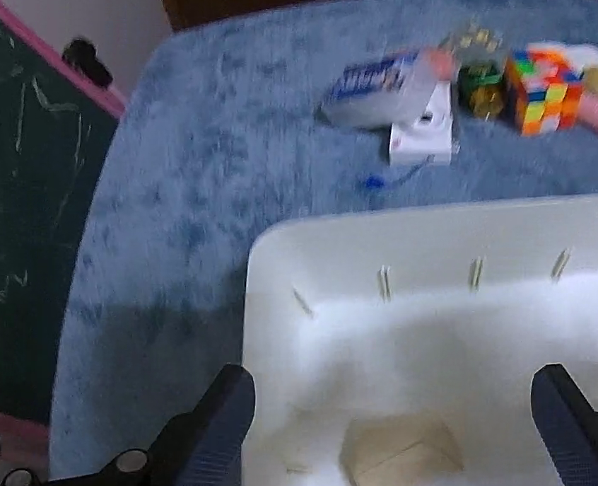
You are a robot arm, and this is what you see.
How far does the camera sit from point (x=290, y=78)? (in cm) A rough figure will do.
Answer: I'd say 43 centimetres.
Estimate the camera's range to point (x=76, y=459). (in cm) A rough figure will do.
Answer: 27 centimetres, roughly.
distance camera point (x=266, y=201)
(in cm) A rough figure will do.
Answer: It's 35 centimetres away.
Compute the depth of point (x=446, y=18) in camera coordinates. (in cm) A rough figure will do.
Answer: I'd say 44 centimetres.
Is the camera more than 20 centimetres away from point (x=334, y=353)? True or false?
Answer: true
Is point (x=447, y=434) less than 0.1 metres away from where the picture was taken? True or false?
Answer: false
